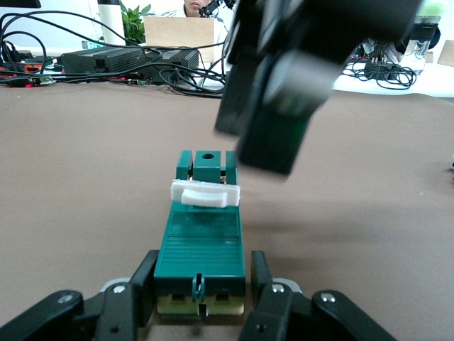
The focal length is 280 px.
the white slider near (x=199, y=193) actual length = 3.8cm
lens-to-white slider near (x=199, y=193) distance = 15.0cm
